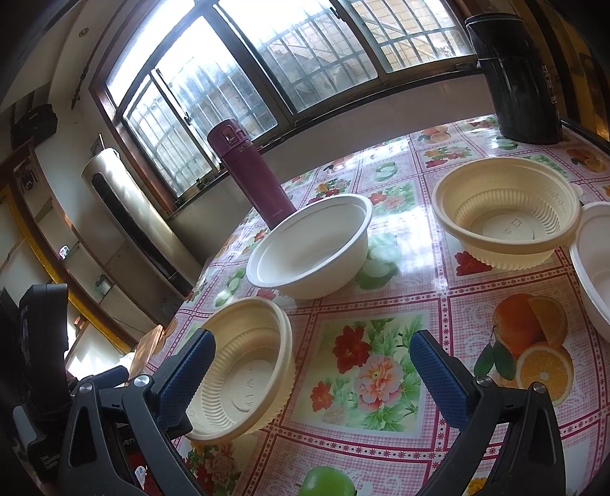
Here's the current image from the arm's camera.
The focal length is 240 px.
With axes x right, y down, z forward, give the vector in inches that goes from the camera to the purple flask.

-5.2, -7.7, 12.5

